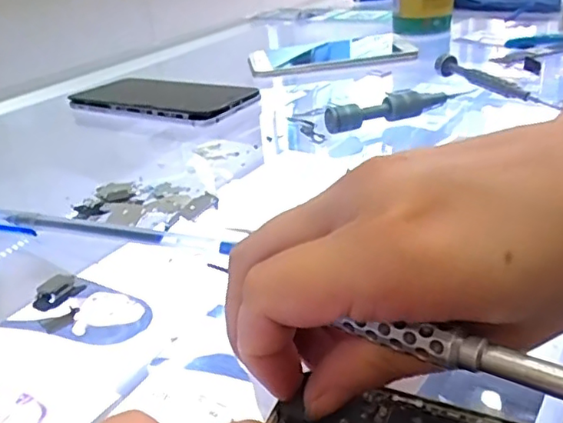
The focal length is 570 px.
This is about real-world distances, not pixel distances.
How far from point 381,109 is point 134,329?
1.120 feet

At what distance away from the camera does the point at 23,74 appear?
2.32 meters

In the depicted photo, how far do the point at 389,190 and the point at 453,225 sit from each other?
1.7 cm

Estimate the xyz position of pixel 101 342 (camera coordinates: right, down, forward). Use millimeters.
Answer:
(-176, 128, 557)

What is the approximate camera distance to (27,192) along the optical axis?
3.167 feet

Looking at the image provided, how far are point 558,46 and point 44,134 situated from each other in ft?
2.48

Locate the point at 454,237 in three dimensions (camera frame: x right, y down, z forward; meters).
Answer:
(0.039, 0.006, 0.130)

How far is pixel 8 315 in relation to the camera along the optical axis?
2.035 feet

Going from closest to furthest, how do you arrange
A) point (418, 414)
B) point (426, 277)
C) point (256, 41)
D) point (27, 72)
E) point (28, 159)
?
point (426, 277), point (418, 414), point (256, 41), point (28, 159), point (27, 72)

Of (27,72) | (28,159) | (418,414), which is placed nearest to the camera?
(418,414)

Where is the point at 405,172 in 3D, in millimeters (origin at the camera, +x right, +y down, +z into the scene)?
(31, -10, 142)

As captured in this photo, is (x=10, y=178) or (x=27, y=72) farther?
(x=27, y=72)

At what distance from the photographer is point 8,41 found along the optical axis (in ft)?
7.42

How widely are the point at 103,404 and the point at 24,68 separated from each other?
218.2 cm

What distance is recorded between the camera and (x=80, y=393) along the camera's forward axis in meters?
0.50

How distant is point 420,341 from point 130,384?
1.367 ft

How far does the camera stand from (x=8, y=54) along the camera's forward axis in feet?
7.48

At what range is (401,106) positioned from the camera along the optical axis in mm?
386

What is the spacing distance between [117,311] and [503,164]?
1.705ft

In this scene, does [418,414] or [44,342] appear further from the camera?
[44,342]

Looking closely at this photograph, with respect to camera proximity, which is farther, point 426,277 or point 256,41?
point 256,41

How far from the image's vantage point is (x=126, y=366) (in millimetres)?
523

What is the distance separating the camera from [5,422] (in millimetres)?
472
